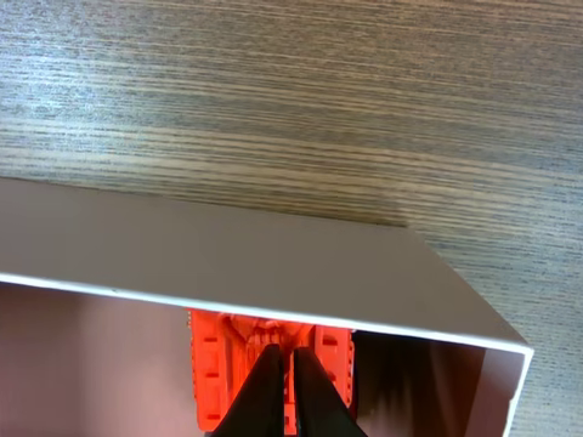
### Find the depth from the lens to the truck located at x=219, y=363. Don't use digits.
eleven centimetres

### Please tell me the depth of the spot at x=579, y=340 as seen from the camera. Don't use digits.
eighteen centimetres

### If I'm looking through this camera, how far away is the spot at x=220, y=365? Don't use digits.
eleven centimetres

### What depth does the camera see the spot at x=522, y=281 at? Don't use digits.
seventeen centimetres

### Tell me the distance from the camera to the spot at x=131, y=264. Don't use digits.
ten centimetres

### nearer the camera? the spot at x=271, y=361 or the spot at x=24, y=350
the spot at x=271, y=361

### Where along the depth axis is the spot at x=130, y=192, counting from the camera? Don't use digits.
seventeen centimetres

